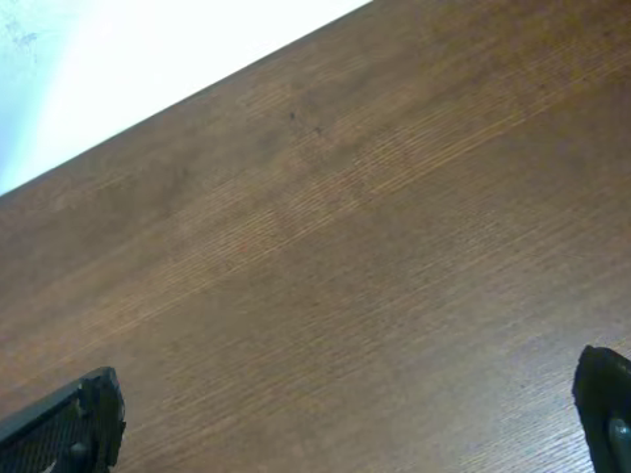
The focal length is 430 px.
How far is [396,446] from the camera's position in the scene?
29.4 cm

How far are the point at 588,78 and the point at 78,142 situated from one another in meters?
0.408

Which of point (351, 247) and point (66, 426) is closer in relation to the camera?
point (66, 426)

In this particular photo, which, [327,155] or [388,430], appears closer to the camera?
[388,430]

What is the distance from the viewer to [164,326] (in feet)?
1.069

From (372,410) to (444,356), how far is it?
0.209 feet

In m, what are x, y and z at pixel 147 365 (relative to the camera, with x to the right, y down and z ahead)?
(-0.126, 0.097, 0.323)

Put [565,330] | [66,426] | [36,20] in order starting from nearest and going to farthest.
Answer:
[66,426] < [565,330] < [36,20]

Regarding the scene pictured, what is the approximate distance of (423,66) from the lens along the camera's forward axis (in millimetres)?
335

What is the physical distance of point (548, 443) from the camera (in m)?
0.282

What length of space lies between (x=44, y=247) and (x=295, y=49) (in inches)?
10.22

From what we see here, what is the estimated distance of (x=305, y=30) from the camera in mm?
348

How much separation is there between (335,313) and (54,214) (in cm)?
24.2

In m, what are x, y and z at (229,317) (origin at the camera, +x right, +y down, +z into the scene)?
(-0.064, 0.061, 0.321)

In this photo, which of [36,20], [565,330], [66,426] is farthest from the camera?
[36,20]

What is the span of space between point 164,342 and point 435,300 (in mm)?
204

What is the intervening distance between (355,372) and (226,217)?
0.151m

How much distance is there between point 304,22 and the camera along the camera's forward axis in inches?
13.55

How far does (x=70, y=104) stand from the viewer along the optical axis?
0.345m

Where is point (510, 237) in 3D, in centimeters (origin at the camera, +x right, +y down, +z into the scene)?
(14.3, 0.1, 30.7)

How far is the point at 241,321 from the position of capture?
32.0cm

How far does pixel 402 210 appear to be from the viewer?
0.319 meters

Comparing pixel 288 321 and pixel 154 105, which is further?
pixel 154 105
